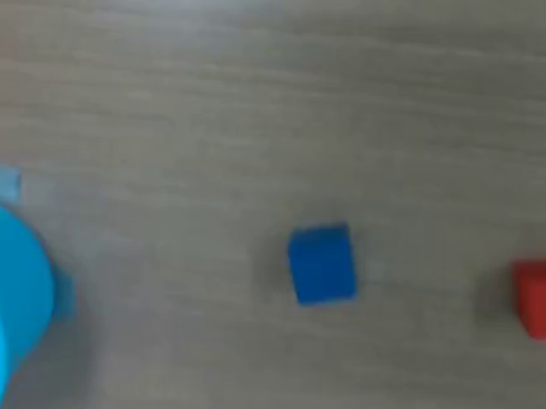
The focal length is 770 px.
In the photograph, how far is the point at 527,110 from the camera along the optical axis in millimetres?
326

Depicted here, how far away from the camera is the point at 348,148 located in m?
0.335

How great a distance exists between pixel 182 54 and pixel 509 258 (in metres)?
0.168

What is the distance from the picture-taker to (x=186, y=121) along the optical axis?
33.9 centimetres

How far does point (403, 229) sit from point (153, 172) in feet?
0.375

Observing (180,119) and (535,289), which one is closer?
(535,289)

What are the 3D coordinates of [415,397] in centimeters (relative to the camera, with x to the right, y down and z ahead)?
(6.5, 8.8, 35.7)

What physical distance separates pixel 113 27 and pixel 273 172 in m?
0.093

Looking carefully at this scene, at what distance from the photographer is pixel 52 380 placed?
37.1 cm

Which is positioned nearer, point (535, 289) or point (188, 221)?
point (535, 289)

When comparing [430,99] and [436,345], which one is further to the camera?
[436,345]

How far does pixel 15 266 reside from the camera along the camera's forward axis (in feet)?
1.051

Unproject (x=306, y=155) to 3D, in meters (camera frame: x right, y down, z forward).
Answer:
(0.015, -0.021, 0.338)

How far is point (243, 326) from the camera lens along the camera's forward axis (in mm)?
357

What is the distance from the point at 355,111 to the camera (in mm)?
332

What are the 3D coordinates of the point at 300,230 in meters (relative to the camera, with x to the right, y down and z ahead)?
(0.012, 0.012, 0.345)

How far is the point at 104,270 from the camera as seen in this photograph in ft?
1.172

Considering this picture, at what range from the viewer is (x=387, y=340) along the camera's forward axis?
1.157 ft

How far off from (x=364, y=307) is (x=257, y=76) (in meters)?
0.114

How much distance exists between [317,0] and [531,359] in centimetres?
18.5

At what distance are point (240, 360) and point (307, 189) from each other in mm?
87
